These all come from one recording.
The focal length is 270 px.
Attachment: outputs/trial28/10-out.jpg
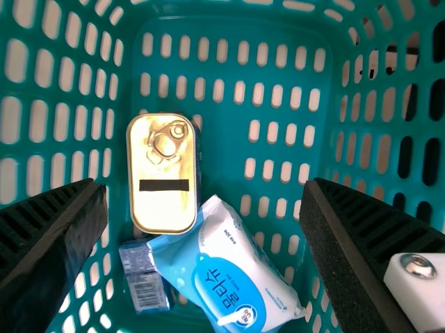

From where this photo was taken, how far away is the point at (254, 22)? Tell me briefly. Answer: The point at (254, 22) sits about 25.1 cm away.
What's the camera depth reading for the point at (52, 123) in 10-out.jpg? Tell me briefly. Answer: I'd say 17.5 cm.
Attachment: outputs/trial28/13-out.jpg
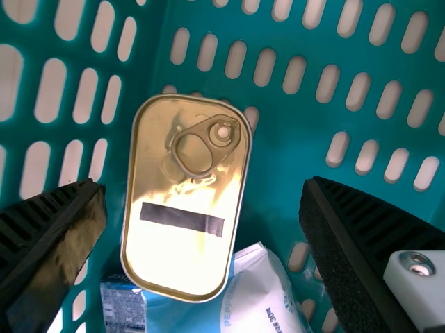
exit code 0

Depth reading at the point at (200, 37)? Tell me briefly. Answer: Approximately 16.4 cm.
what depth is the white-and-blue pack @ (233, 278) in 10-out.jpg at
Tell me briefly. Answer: I'd estimate 23.0 cm.
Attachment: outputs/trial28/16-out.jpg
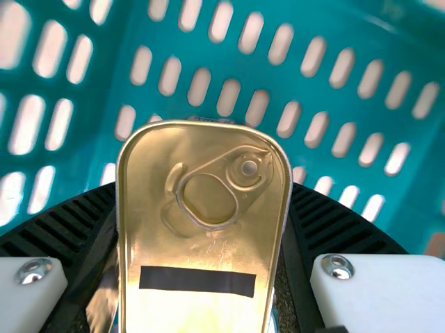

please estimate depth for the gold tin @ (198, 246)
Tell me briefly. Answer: Roughly 9.5 cm.
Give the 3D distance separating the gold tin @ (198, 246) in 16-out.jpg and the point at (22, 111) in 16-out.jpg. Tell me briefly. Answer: 8.8 cm
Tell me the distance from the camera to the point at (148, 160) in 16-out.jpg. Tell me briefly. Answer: It's 8.9 cm away.
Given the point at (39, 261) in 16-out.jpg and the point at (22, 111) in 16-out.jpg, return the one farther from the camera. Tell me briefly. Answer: The point at (22, 111) in 16-out.jpg is the farther one.
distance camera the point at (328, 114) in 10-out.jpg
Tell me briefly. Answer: It's about 25.9 cm away.
